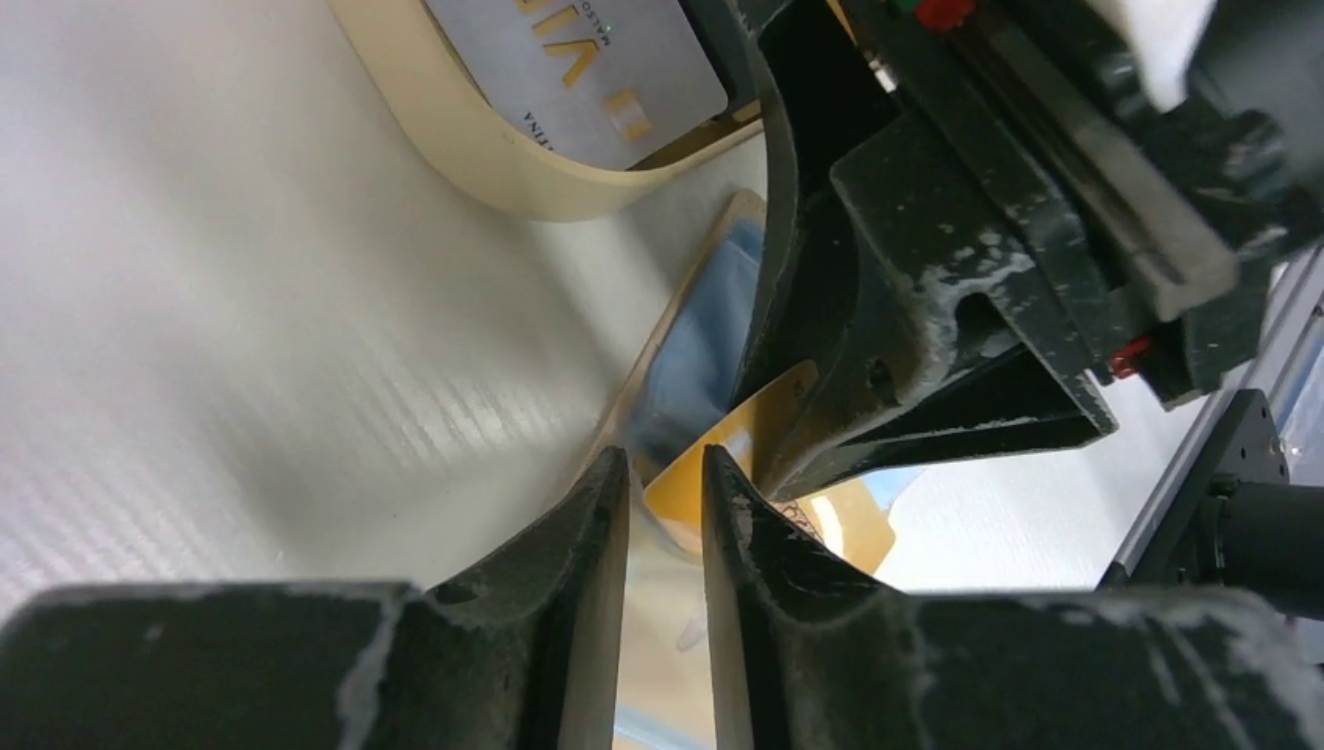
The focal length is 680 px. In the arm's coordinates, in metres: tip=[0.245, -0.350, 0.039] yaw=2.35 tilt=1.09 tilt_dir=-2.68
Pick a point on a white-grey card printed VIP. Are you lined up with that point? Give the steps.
White-grey card printed VIP: pixel (590, 69)
Going straight down, the gripper lands at: (608, 461)
Gap right in the image ≈ -0.013 m
Gap up in the image ≈ 0.093 m
Image right, in the arm's axes = (cos(yaw), sin(yaw)) = (cos(2.35), sin(2.35)) = (-0.703, 0.711)
Image up, in the arm's axes = (-sin(yaw), cos(yaw)) = (-0.711, -0.703)
Move = gap right × image right + gap up × image up = -0.013 × (-0.703, 0.711) + 0.093 × (-0.711, -0.703) = (-0.057, -0.075) m
Goal = tip + move = (0.245, -0.350) + (-0.057, -0.075) = (0.188, -0.425) m
Distance to move = √((-0.057)² + (-0.075)²) = 0.094 m
Lined up (within 0.02 m)? 0.094 ≥ 0.02, so no
